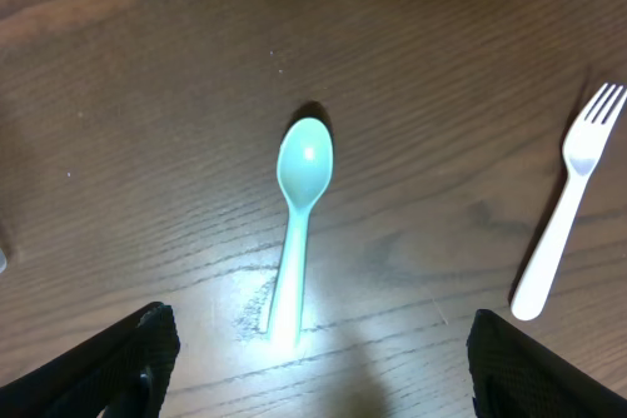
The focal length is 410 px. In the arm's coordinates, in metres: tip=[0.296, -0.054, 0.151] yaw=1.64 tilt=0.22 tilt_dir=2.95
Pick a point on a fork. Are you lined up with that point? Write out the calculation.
Fork: at (588, 134)
Going straight down, the gripper lands at: (303, 194)
Gap right in the picture ≈ 0.173 m
Gap up in the picture ≈ 0.036 m
Picture right, in the arm's axes = (cos(yaw), sin(yaw)) = (cos(1.64), sin(1.64)) = (-0.069, 0.998)
Picture up, in the arm's axes = (-sin(yaw), cos(yaw)) = (-0.998, -0.069)
Move = gap right * picture right + gap up * picture up = 0.173 * (-0.069, 0.998) + 0.036 * (-0.998, -0.069) = (-0.048, 0.170) m
Target = tip + move = (0.296, -0.054) + (-0.048, 0.170) = (0.248, 0.116) m
Distance to move = sqrt((-0.048)^2 + 0.170^2) = 0.177 m
Lined up (within 0.02 m)? 0.177 >= 0.02, so no
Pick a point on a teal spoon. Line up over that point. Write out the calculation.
Teal spoon: at (304, 163)
Going straight down, the gripper lands at: (303, 194)
Gap right in the picture ≈ 0.000 m
Gap up in the picture ≈ 0.019 m
Picture right, in the arm's axes = (cos(yaw), sin(yaw)) = (cos(1.64), sin(1.64)) = (-0.069, 0.998)
Picture up, in the arm's axes = (-sin(yaw), cos(yaw)) = (-0.998, -0.069)
Move = gap right * picture right + gap up * picture up = 0.000 * (-0.069, 0.998) + 0.019 * (-0.998, -0.069) = (-0.019, -0.001) m
Target = tip + move = (0.296, -0.054) + (-0.019, -0.001) = (0.277, -0.055) m
Distance to move = sqrt((-0.019)^2 + (-0.001)^2) = 0.019 m
Lined up to begin with (within 0.02 m)? 0.019 < 0.02, so yes
